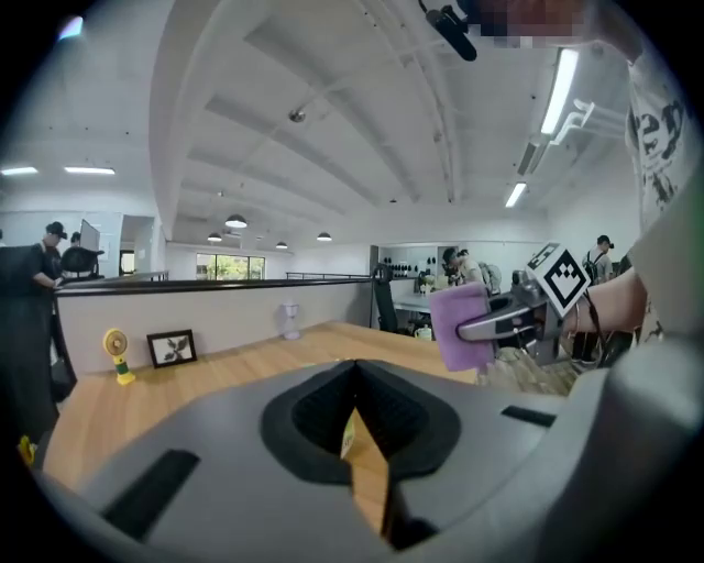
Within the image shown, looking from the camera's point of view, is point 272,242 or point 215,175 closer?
point 215,175

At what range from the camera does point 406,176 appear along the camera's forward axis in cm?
365.7

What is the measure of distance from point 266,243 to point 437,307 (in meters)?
6.716

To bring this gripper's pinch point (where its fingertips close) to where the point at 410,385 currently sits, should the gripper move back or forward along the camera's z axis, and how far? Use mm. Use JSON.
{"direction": "back", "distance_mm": 39}

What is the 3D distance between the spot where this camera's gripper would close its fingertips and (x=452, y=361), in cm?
19.1

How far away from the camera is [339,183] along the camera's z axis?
4114mm

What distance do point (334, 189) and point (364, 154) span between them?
1.597 m

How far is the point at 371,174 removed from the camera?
3.719 meters

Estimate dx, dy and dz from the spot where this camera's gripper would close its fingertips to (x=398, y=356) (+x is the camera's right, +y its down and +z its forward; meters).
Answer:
(0.165, 0.245, 0.469)

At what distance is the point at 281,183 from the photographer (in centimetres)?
377.4

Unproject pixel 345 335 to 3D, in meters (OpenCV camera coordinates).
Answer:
(-0.034, 0.286, 0.792)

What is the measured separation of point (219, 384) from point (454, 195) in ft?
17.085

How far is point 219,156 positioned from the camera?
247.6 centimetres

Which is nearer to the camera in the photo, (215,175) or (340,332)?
(340,332)

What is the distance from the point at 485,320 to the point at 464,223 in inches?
206.86

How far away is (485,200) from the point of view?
3657mm

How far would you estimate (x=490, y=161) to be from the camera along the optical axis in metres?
2.280

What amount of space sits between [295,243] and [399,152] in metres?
4.828

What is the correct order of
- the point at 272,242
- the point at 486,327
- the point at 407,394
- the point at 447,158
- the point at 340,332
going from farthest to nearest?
the point at 272,242
the point at 447,158
the point at 340,332
the point at 486,327
the point at 407,394

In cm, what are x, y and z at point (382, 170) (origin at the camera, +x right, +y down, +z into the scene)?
(70.7, -259.3, 354.3)

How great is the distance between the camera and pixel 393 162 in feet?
10.316

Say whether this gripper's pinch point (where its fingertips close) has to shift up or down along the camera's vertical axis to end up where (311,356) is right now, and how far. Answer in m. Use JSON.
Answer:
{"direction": "down", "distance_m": 0.235}

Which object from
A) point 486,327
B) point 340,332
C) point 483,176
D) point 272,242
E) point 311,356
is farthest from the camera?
point 272,242

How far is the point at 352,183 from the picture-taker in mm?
4077

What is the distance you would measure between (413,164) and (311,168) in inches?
92.31

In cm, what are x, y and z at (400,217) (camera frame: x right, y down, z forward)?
(157.3, -200.8, 511.5)

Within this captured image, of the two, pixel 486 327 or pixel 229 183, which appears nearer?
pixel 486 327
